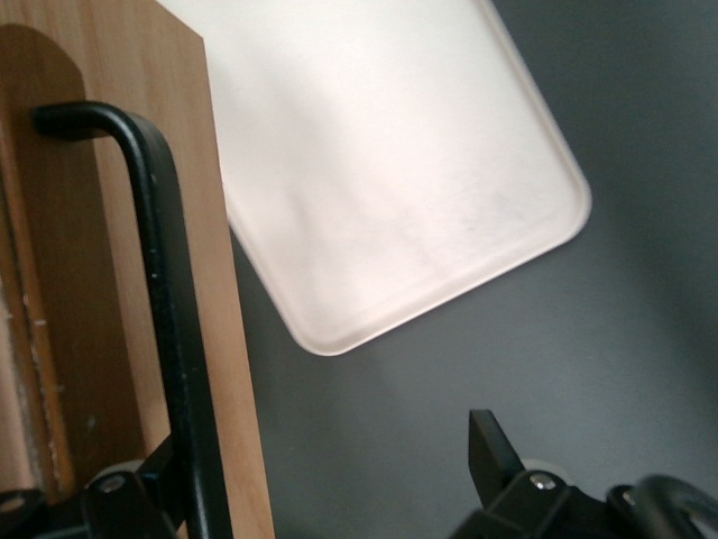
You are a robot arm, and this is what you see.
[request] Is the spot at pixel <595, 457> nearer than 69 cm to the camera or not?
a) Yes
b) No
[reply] a
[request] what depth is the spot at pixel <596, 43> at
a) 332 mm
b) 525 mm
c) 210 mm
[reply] a
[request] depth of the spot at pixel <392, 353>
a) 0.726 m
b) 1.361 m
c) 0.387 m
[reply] c
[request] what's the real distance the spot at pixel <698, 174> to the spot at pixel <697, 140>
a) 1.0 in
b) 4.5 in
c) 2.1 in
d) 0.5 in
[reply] a
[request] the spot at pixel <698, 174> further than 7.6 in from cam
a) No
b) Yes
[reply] b
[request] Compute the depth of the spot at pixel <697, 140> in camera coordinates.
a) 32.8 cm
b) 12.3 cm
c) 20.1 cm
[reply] a
